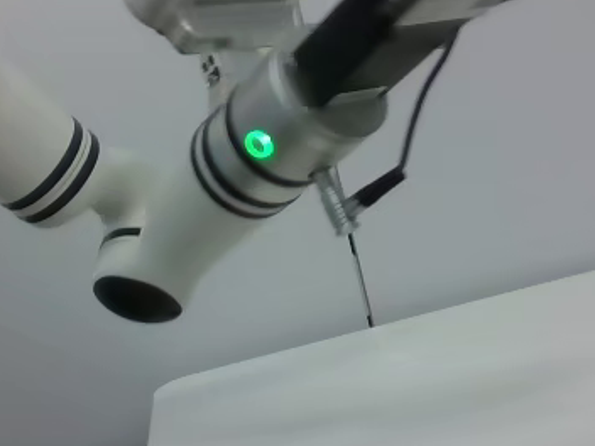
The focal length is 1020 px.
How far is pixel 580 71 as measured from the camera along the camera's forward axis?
2.760ft

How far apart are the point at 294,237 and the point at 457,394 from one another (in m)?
0.237

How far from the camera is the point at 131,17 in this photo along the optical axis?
79.8 centimetres

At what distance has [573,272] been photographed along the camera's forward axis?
86.2cm

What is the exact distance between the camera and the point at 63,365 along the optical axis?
2.739 ft

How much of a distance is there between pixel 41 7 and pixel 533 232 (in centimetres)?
43.5

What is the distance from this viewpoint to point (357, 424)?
0.639 m

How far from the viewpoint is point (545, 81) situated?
0.840 metres

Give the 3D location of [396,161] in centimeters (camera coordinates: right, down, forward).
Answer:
(8.1, -5.1, 83.8)

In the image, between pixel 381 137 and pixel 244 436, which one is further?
pixel 381 137

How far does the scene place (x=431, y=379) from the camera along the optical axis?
0.687 meters

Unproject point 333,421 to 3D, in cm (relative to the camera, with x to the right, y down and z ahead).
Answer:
(2.3, 12.8, 65.6)

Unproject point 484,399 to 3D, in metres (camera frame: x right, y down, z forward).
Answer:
(0.115, 0.109, 0.629)

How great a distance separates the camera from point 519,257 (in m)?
0.860

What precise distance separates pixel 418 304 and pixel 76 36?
35.1 cm

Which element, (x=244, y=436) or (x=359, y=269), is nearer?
(x=244, y=436)

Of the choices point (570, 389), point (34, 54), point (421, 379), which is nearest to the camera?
point (570, 389)

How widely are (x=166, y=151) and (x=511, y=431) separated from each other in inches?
14.67

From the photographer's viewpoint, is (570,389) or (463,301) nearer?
(570,389)

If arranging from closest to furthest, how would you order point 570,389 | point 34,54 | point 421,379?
point 570,389, point 421,379, point 34,54

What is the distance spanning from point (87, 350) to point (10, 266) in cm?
9.2

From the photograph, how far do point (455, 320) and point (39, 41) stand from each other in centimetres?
39.1

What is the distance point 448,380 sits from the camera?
2.215 feet
